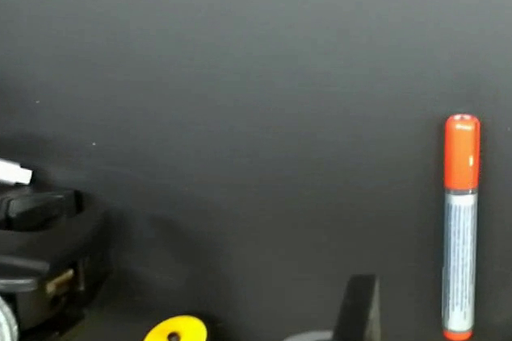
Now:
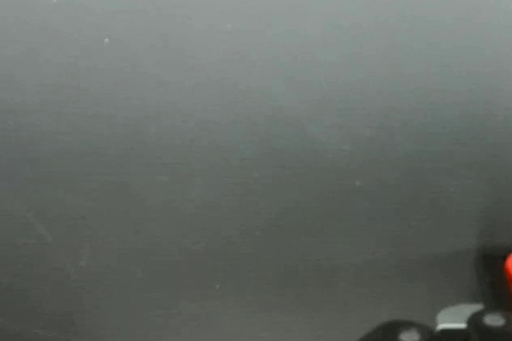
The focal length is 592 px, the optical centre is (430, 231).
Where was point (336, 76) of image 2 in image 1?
[320, 32]
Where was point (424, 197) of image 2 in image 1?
[371, 97]
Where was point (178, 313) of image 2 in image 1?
[240, 169]
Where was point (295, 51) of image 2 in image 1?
[298, 19]
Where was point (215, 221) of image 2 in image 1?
[259, 115]
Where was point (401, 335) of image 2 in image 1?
on the gripper
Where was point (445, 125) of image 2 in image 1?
[380, 57]
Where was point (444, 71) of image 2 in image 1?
[377, 27]
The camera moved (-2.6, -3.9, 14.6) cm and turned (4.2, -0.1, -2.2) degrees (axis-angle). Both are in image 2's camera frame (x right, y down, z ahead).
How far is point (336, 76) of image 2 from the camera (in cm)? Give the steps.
Match in image 1: (320, 32)
Lens distortion: small
Without the rotation = (320, 32) rotated by (-4.2, 0.1, 2.2) degrees = (330, 75)
Disparity in x = 330 − 336 = -6 px, too small to triangulate
Depth by eye ≈ 15.6 cm
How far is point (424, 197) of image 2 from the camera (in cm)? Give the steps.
Match in image 1: (371, 97)
Lens distortion: small
Without the rotation = (371, 97) rotated by (-4.2, 0.1, 2.2) degrees = (377, 140)
Disparity in y = 140 − 197 = -57 px
Pixels from centre = 140 − 231 = -91 px
Depth = (focal length × move down − pixels from centre × move ahead) / disparity = (592 × (-3.9) − (-91) × 14.6) / (-57) = (-2308.8 − (-1328.6)) / (-57) = -980.2 / (-57) = 17.2 cm
